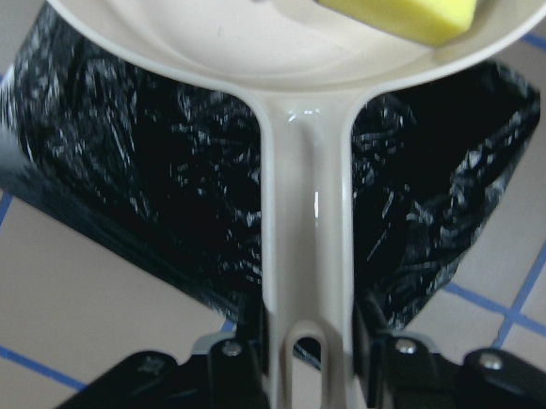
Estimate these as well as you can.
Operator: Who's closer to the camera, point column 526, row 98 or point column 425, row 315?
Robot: point column 526, row 98
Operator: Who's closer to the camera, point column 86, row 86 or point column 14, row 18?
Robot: point column 86, row 86
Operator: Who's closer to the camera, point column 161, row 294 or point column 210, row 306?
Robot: point column 210, row 306
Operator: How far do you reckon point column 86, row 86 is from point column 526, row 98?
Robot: ~31.0 cm
